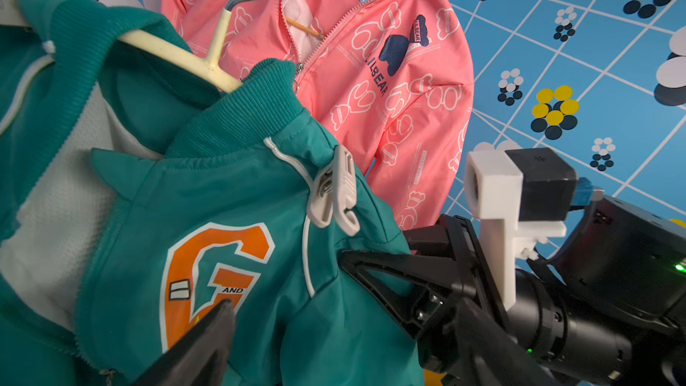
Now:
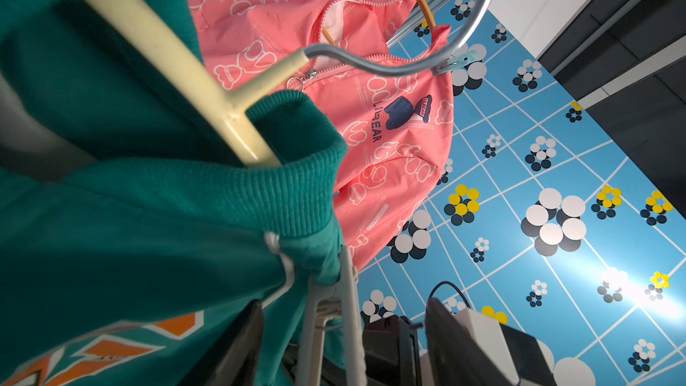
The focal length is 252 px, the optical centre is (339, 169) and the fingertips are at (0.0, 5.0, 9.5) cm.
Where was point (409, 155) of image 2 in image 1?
[426, 89]
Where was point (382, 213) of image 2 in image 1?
[423, 161]
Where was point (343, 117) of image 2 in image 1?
[343, 89]
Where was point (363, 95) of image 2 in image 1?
[353, 57]
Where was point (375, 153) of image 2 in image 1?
[387, 105]
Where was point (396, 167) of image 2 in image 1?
[418, 108]
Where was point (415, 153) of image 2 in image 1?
[431, 84]
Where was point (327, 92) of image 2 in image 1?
[320, 76]
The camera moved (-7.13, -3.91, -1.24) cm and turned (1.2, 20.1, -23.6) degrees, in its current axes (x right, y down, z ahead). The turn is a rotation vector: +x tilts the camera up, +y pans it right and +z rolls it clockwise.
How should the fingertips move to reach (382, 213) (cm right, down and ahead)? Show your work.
In image 1: (423, 161)
Lens distortion: small
Without the rotation = (423, 161) rotated by (-1.2, -20.1, 23.6) degrees = (329, 181)
Disparity in x = 329 - 382 = -53 px
Pixels from centre = 329 - 339 = -10 px
Depth = (focal length * move right - pixels from centre * move ahead) / disparity = (252 * (-7.13) - (-10) * (-1.24)) / (-53) = (-1796.76 - 12.4) / (-53) = -1809.16 / (-53) = 34.1 cm
Right of the camera ~ 5.8 cm
Down from the camera ~ 5.5 cm
Offset = (right, down, depth) - fingertips = (5.8, 5.5, 34.1) - (0.0, 5.0, 9.5) = (5.8, 0.5, 24.6) cm
Between the fingers? no
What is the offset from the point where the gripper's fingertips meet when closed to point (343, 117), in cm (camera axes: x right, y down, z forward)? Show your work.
In image 1: (343, 89)
Lens distortion: small
Without the rotation = (343, 89) rotated by (-1.2, -20.1, 23.6) degrees = (287, 82)
Disparity in x = 287 - 343 = -56 px
Pixels from centre = 287 - 339 = -52 px
Depth = (focal length * move right - pixels from centre * move ahead) / disparity = (252 * (-7.13) - (-52) * (-1.24)) / (-56) = (-1796.76 - 64.48) / (-56) = -1861.24 / (-56) = 33.2 cm
Right of the camera ~ 0.5 cm
Down from the camera ~ -6.4 cm
Offset = (right, down, depth) - fingertips = (0.5, -6.4, 33.2) - (0.0, 5.0, 9.5) = (0.5, -11.4, 23.7) cm
Between the fingers? no
